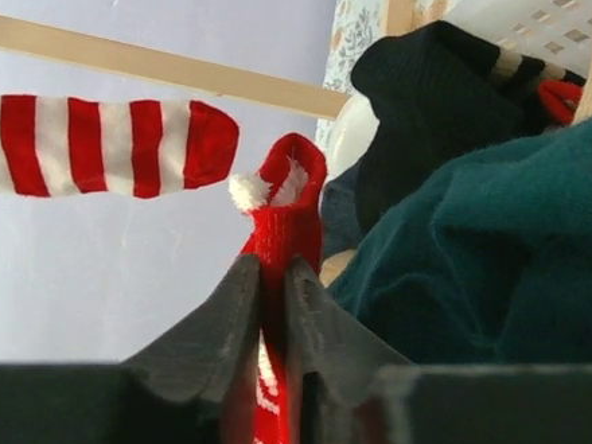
- Compared with the red patterned sock at (289, 187), is point (143, 73) closer to the camera? Answer in JSON.
- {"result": false}
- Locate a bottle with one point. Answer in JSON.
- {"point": null}
